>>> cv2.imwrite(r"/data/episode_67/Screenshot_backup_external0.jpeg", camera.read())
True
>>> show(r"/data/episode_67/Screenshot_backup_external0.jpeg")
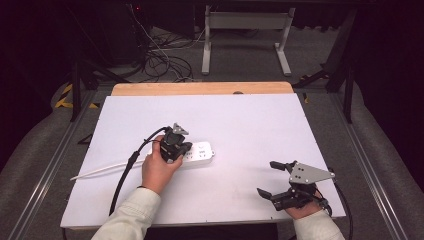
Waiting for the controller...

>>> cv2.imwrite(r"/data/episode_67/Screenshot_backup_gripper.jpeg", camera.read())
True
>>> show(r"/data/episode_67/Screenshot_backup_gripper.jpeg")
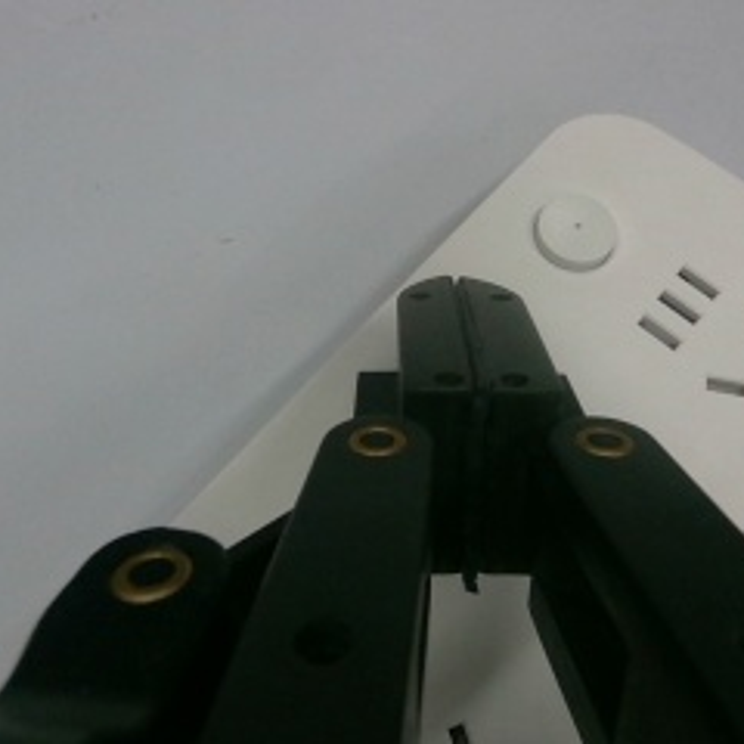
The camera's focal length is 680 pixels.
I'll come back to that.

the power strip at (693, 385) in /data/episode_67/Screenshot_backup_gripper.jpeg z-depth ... 11 cm
